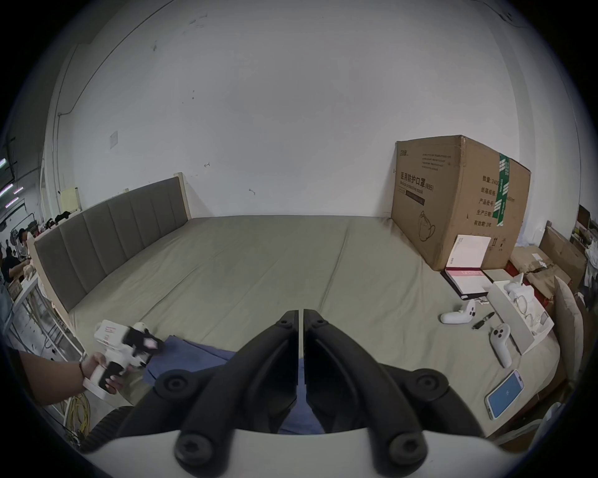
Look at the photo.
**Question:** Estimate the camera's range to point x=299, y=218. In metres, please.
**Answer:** 1.091 m

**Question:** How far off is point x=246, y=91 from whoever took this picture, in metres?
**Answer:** 0.830 m

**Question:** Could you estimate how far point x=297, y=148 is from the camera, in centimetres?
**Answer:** 97.5 cm

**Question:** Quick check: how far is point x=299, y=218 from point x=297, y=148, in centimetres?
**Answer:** 42.9 cm

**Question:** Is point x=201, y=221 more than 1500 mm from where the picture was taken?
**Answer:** no

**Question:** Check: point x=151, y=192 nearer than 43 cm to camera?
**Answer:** no

